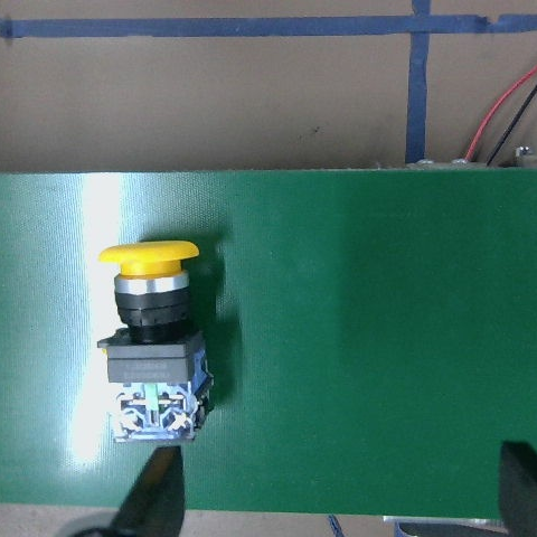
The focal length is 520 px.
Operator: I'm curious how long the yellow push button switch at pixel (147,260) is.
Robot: approx. 3cm
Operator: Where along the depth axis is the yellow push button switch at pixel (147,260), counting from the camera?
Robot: approx. 20cm
